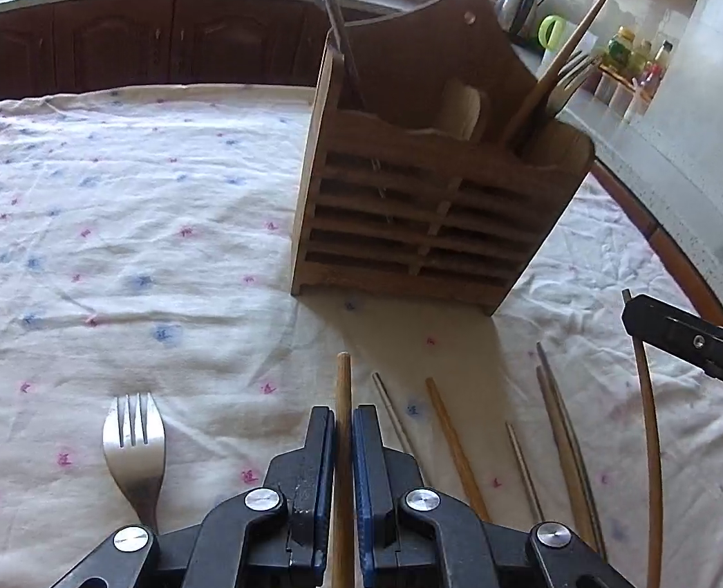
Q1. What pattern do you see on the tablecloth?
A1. It has small pink and blue motifs scattered over a pale background.

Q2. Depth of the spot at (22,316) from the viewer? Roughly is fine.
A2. Somewhere near 183mm.

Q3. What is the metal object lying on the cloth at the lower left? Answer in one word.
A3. Fork

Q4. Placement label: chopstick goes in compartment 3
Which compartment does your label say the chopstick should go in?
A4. The chopstick should go in compartment 3.

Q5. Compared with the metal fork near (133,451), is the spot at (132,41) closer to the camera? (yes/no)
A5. no

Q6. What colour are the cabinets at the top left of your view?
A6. Dark reddish brown

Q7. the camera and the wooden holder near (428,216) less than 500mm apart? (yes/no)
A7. yes

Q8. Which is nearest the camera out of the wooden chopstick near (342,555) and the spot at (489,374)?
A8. The wooden chopstick near (342,555), I think.

